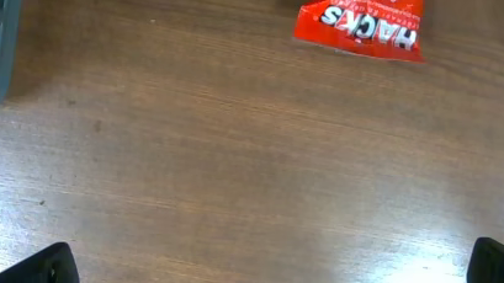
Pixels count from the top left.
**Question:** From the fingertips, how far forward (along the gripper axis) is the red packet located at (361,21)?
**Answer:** around 275 mm

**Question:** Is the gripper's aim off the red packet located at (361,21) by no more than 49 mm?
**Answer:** no

